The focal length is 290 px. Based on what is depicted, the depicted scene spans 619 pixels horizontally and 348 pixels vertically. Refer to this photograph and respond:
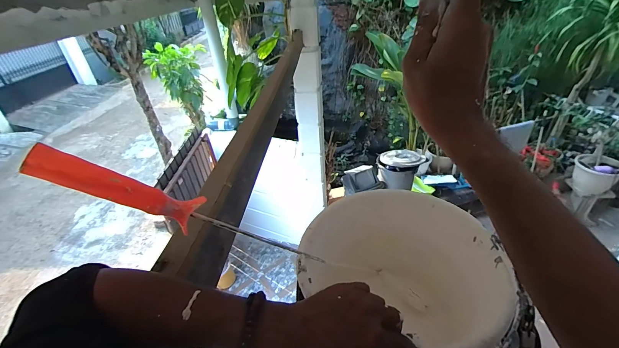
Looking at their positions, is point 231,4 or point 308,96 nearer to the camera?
point 231,4

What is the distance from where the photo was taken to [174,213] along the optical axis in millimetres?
317

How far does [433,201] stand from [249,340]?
39.3cm

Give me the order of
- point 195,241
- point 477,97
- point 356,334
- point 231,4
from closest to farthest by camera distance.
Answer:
point 477,97 → point 356,334 → point 195,241 → point 231,4

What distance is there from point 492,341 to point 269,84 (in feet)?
3.05

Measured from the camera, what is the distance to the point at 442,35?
234 mm

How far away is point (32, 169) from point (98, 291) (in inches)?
5.20

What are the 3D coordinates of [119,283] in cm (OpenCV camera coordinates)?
(-20.6, 11.8, 31.1)

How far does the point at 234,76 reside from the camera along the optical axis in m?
2.02

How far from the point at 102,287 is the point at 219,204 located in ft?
0.78

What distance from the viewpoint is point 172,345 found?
11.65 inches

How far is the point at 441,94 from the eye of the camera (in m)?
0.24

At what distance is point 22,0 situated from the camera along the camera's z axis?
0.483 feet

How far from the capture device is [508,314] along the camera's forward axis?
33.5 centimetres

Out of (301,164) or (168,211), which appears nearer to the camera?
(168,211)

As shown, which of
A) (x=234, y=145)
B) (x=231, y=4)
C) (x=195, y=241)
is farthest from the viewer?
(x=231, y=4)

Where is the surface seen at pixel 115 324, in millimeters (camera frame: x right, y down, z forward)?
(-208, 161, 308)

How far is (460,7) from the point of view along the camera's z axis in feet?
0.74

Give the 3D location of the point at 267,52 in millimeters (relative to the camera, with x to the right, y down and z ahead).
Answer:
(-383, -1110, 2619)

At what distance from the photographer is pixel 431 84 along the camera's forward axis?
0.24m

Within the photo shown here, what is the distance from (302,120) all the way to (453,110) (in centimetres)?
216.2
